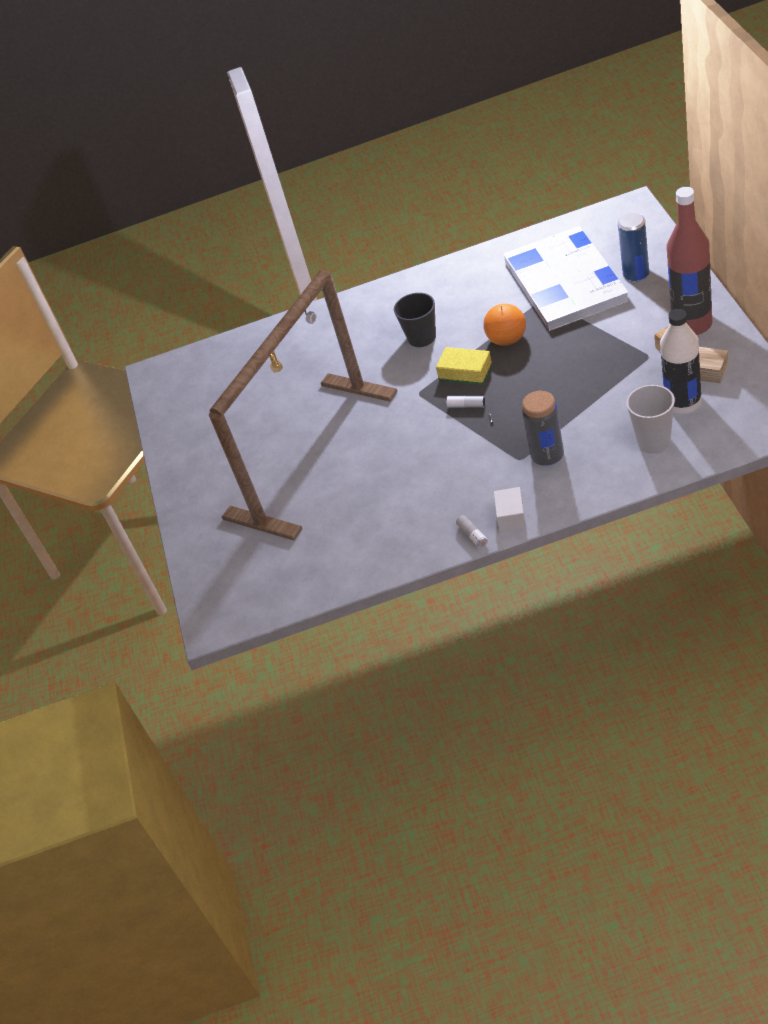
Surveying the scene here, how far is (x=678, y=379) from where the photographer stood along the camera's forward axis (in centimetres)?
235.8

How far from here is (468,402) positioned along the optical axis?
8.296 ft

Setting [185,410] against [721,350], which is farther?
[185,410]

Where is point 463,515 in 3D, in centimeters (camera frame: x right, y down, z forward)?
(13.8, 0.6, 234.1)

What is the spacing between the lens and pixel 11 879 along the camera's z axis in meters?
2.30

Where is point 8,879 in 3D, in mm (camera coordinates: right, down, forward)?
(-641, 628, 2296)

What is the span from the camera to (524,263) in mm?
2757

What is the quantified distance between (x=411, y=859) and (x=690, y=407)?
1206 mm

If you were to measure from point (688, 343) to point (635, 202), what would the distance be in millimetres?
659

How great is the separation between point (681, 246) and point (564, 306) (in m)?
0.30

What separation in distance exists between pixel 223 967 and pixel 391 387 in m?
1.21

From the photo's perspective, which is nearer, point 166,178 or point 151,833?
point 151,833

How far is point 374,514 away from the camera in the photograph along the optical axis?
241.3 cm

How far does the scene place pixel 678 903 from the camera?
9.089ft

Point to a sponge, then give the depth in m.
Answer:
(464, 366), 2.568 m

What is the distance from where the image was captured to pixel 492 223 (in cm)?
443.5

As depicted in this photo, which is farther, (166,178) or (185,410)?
(166,178)

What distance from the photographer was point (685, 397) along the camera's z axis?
238.8 centimetres
